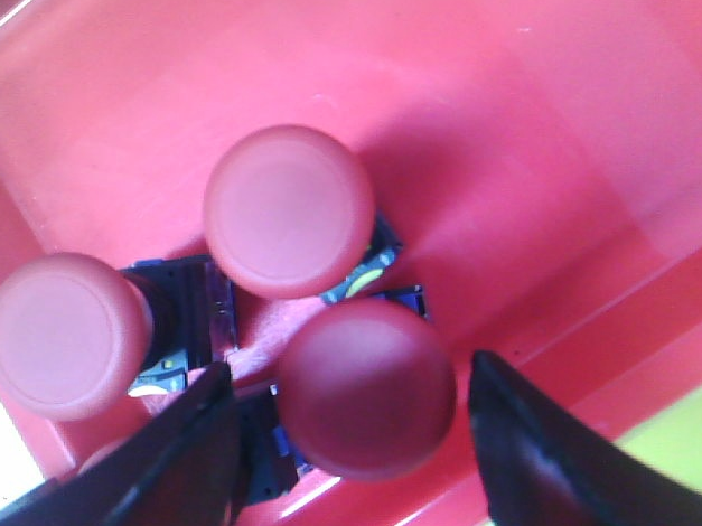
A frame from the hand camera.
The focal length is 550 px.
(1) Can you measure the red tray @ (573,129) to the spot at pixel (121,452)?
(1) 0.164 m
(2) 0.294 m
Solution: 1
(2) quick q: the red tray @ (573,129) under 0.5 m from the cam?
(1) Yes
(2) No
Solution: 1
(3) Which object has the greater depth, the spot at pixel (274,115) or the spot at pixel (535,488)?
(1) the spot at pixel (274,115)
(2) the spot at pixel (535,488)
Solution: 1
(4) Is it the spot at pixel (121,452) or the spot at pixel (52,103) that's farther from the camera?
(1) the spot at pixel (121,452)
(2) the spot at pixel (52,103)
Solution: 2
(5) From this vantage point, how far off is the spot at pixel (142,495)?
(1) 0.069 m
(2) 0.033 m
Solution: 1
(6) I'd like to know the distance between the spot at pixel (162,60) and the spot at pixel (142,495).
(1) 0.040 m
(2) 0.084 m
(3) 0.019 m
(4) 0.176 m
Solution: 4
